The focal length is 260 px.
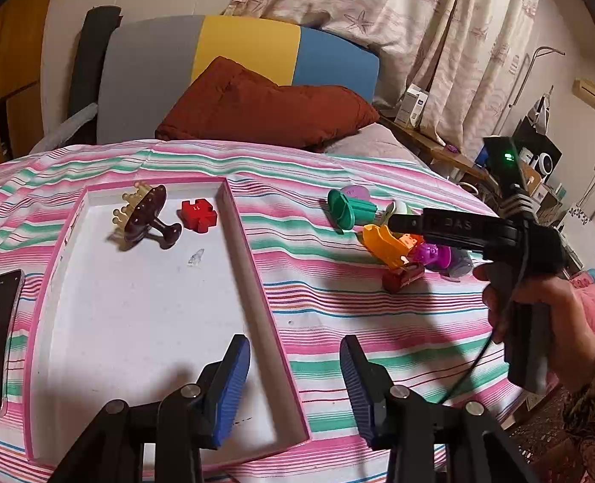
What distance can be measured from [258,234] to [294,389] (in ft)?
0.580

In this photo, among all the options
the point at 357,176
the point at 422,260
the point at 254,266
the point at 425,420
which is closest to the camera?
the point at 425,420

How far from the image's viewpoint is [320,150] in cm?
68.3

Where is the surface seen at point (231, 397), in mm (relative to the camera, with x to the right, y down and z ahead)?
(-23, 55, 78)

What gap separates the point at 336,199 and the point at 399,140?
971 millimetres

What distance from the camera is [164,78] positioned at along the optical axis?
0.716 meters

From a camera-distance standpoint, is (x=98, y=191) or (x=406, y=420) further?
(x=98, y=191)

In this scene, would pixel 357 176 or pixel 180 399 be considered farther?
pixel 357 176

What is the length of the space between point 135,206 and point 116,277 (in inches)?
2.56

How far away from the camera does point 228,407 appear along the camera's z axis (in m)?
0.073

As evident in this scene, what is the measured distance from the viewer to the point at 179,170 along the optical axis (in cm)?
35.0

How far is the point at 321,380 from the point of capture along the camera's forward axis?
0.173 meters

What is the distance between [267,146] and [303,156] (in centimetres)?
7.7

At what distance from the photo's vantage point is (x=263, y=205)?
329 millimetres

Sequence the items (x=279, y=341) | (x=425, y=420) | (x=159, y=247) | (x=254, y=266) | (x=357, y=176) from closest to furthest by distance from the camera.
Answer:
(x=425, y=420)
(x=279, y=341)
(x=254, y=266)
(x=159, y=247)
(x=357, y=176)

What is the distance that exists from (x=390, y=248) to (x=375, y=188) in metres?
0.203

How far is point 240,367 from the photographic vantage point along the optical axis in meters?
0.098

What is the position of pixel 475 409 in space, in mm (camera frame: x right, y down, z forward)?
(58, 51, 56)

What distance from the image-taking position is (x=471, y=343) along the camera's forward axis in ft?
0.794

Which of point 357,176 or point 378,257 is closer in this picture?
point 378,257

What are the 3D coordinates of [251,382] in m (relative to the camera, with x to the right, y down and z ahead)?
(-0.032, 0.097, 0.161)

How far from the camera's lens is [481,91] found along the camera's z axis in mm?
1128

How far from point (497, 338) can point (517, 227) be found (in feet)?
0.303
